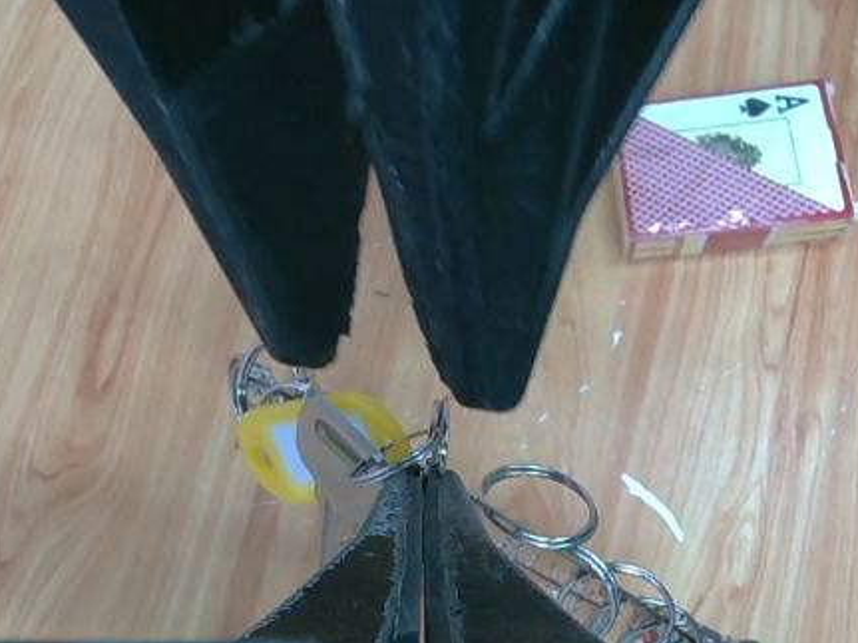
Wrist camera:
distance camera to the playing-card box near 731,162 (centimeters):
35.6
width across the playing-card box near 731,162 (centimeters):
9.0
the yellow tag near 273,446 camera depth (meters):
0.169
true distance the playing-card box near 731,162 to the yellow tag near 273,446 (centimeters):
26.4
